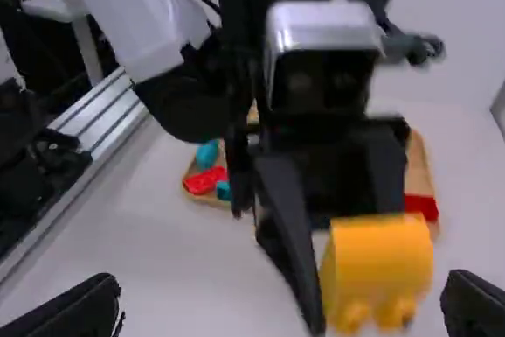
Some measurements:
the held block physical width:
4 cm
